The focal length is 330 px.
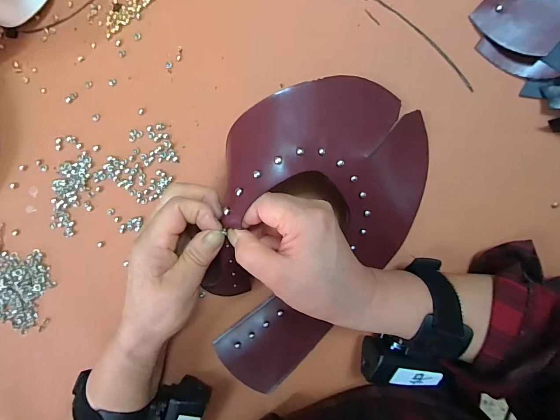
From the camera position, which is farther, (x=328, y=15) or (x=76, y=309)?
(x=76, y=309)

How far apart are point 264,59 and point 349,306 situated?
0.700 ft

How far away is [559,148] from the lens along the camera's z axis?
11.02 inches

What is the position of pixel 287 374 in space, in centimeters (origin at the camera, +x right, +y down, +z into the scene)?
(0.7, 15.0, 30.5)

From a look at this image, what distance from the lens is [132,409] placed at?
0.854 ft

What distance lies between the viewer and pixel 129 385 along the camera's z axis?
255 mm

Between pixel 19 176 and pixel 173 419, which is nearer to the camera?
pixel 173 419

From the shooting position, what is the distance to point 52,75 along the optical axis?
30.1 centimetres

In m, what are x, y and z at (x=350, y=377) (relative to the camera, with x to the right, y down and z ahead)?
(0.063, 0.150, 0.300)

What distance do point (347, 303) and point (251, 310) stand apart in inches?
4.35

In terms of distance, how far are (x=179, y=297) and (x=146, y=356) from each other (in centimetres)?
6.7

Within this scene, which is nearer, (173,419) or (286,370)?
(173,419)

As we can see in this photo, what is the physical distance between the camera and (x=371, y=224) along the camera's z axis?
0.276 meters

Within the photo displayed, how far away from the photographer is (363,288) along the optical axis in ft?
0.743

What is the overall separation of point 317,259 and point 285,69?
0.170 m

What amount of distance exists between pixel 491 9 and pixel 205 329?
14.60 inches

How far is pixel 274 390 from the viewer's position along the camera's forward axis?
302mm

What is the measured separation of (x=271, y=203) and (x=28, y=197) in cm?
24.5

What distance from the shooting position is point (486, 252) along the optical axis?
0.922 ft

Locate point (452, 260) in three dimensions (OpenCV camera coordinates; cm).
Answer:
(16.2, 4.7, 31.4)

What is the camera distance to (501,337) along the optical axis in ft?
0.751
